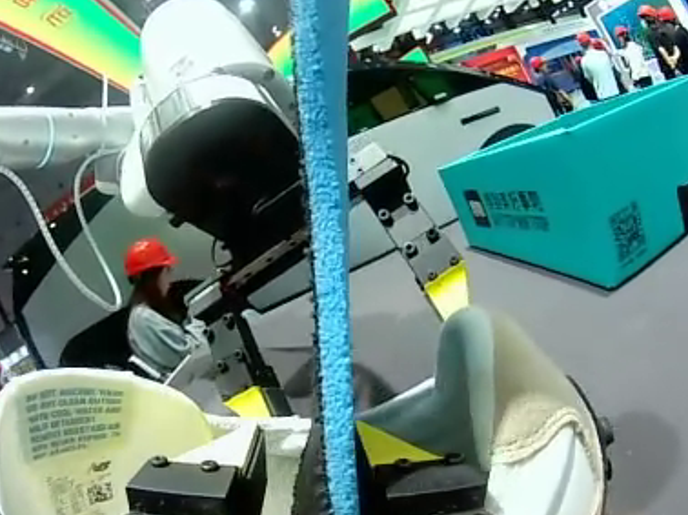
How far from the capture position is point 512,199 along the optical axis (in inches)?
15.90

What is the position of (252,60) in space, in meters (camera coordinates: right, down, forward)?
(-0.056, -0.128, 0.221)

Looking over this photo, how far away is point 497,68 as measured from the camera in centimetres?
613.7

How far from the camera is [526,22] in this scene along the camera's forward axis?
619.8cm

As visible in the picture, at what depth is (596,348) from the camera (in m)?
0.226

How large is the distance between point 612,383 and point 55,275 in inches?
130.09

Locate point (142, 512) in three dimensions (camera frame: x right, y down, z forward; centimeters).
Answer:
(-4.5, 5.8, 6.5)

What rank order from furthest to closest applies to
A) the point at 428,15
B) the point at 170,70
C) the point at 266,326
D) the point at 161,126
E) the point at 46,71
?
1. the point at 428,15
2. the point at 46,71
3. the point at 266,326
4. the point at 170,70
5. the point at 161,126

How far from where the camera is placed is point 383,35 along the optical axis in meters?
6.190

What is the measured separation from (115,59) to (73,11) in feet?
3.916

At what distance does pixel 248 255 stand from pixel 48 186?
5775 millimetres

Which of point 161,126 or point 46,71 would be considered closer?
point 161,126

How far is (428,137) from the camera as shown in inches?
97.58

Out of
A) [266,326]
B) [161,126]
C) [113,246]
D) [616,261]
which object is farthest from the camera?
[113,246]

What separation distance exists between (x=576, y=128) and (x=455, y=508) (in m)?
0.291

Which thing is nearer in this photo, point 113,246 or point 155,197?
point 155,197

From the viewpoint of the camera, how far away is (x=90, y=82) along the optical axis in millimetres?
4724

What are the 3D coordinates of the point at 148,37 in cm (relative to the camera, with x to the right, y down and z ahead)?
(-16.3, -19.7, 26.5)

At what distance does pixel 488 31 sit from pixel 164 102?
811.5 centimetres

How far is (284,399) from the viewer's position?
179mm

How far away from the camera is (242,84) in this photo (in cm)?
15.4

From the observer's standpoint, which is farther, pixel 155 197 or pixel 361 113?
pixel 361 113

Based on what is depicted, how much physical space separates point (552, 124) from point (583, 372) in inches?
21.65
